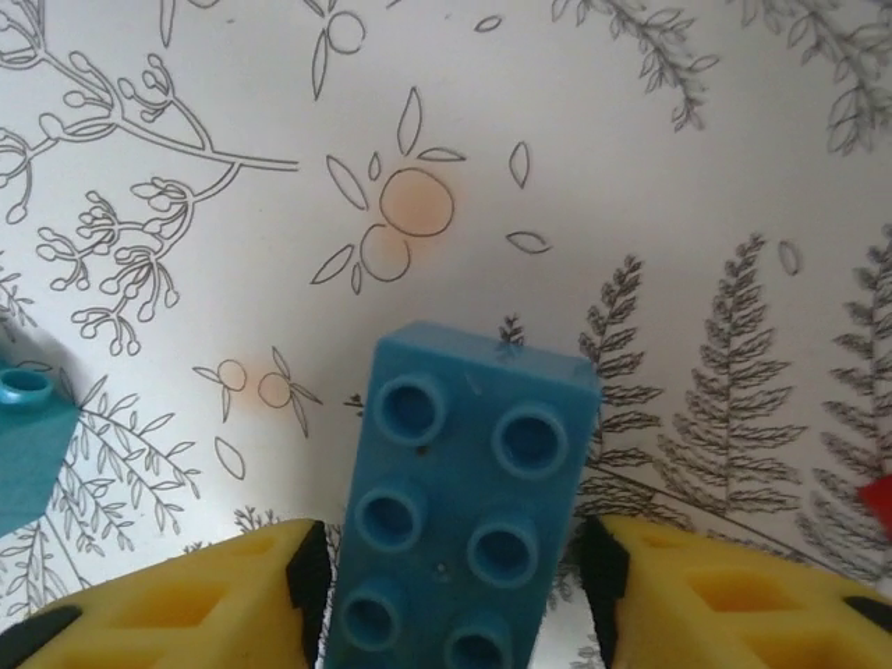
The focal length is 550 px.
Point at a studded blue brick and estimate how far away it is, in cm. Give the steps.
Pixel: (467, 502)
Edges: (350, 491), (566, 529)
Size in pixels = √((566 − 350)² + (529 − 491)²) = 219 px
True size ≈ 3.1 cm
Distance = focal length × true size ÷ size in pixels = 550 × 3.1 ÷ 219 = 7.8 cm
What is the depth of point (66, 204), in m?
0.105
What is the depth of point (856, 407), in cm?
8.2
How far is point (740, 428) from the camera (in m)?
0.085
